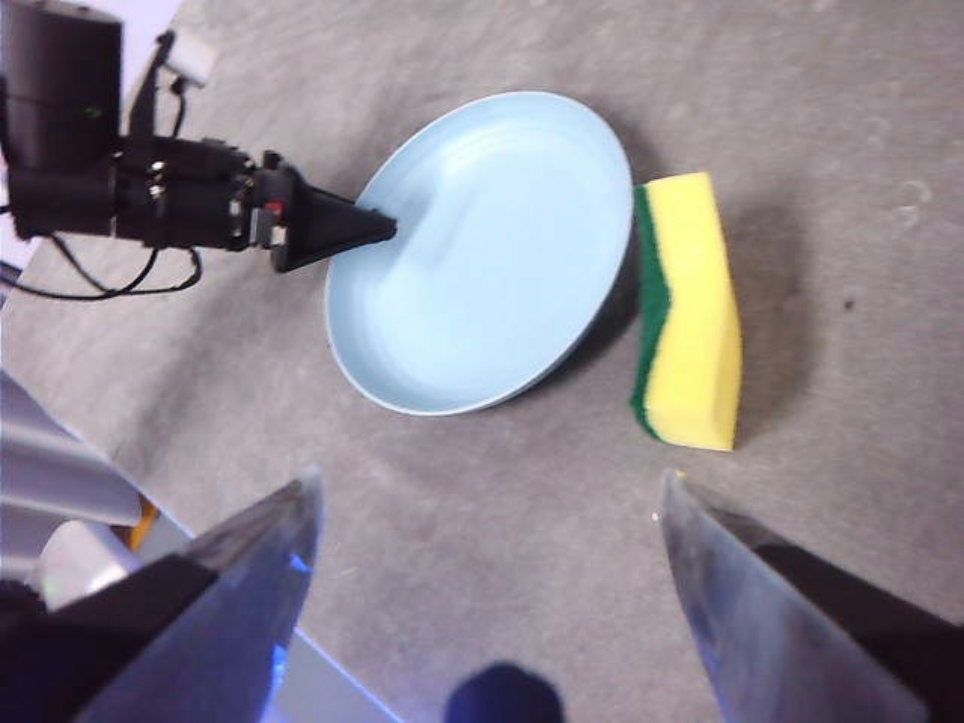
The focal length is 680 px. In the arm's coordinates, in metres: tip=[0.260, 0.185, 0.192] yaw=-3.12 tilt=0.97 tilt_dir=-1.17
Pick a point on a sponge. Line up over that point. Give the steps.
Sponge: at (684, 399)
Spot straight below the gripper: (701, 619)
Error right in the image ≈ 0.018 m (measured parallel to the ground, though from here the point appears left of the landing spot)
Error up in the image ≈ 0.065 m
Image right, in the arm's axes = (cos(yaw), sin(yaw)) = (cos(-3.12), sin(-3.12)) = (-1.000, -0.022)
Image up, in the arm's axes = (-sin(yaw), cos(yaw)) = (0.022, -1.000)
Move = error right · image right + error up · image up = 0.018 · (-1.000, -0.022) + 0.065 · (0.022, -1.000) = (-0.017, -0.065) m
Goal = tip + move = (0.260, 0.185) + (-0.017, -0.065) = (0.243, 0.120) m
Distance to move = √((-0.017)² + (-0.065)²) = 0.067 m
Already lined up (within 0.02 m)? 0.067 ≥ 0.02, so no
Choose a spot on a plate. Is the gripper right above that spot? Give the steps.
Plate: at (449, 315)
Spot straight below the gripper: (701, 619)
Error right in the image ≈ -0.120 m
Error up in the image ≈ 0.174 m
Image right, in the arm's axes = (cos(yaw), sin(yaw)) = (cos(-3.12), sin(-3.12)) = (-1.000, -0.022)
Image up, in the arm's axes = (-sin(yaw), cos(yaw)) = (0.022, -1.000)
Move = error right · image right + error up · image up = -0.120 · (-1.000, -0.022) + 0.174 · (0.022, -1.000) = (0.124, -0.171) m
Goal = tip + move = (0.260, 0.185) + (0.124, -0.171) = (0.384, 0.014) m
Distance to move = √(0.124² + (-0.171)²) = 0.211 m
Lined up (within 0.02 m)? 0.211 ≥ 0.02, so no
